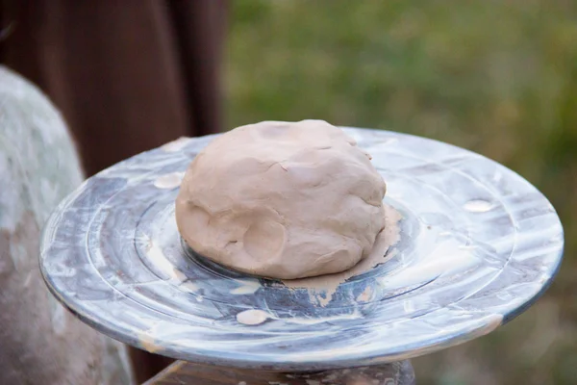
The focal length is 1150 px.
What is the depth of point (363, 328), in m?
0.61
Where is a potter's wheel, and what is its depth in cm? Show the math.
Position in the image: (283, 325)
Endpoints: (44, 275), (560, 252)
Size in pixels = sqrt((560 - 44)**2 + (275 - 252)**2) = 517 px
Actual size ~ 29.6 cm
Depth = focal length * actual size / size in pixels = 1150 * 29.6 / 517 = 65.8 cm
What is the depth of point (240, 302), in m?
0.64
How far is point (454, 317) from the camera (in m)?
0.61
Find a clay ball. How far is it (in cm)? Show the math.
Position in the image: (282, 199)
Endpoints: (176, 201), (382, 199)
Size in pixels = sqrt((382 - 176)**2 + (201 - 199)**2) = 206 px
Actual size ~ 12.3 cm
Depth = focal length * actual size / size in pixels = 1150 * 12.3 / 206 = 68.7 cm
